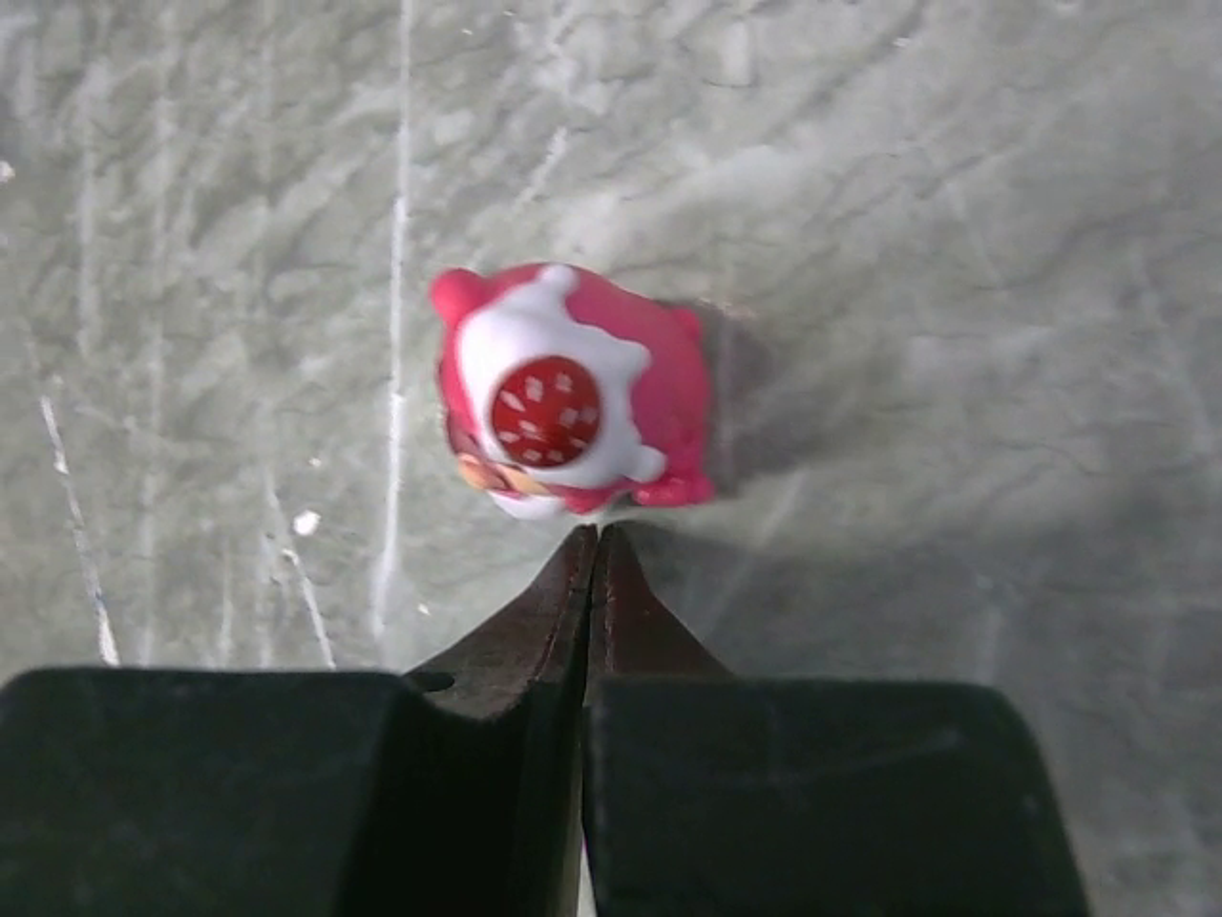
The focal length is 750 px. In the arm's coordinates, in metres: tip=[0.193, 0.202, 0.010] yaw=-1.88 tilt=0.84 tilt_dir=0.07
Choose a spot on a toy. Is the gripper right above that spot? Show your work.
Toy: at (575, 386)
Going straight down, the gripper lands at: (607, 543)
Error right in the image: about 0.022 m (measured parallel to the ground, though from here the point appears left of the landing spot)
Error up in the image: about 0.032 m
Image right, in the arm's axes = (cos(yaw), sin(yaw)) = (cos(-1.88), sin(-1.88)) = (-0.304, -0.953)
Image up, in the arm's axes = (-sin(yaw), cos(yaw)) = (0.953, -0.304)
Move = error right * image right + error up * image up = 0.022 * (-0.304, -0.953) + 0.032 * (0.953, -0.304) = (0.024, -0.031) m
Target = tip + move = (0.193, 0.202) + (0.024, -0.031) = (0.217, 0.171) m
Distance to move = sqrt(0.024^2 + (-0.031)^2) = 0.039 m
Lined up (within 0.02 m)? 0.039 >= 0.02, so no
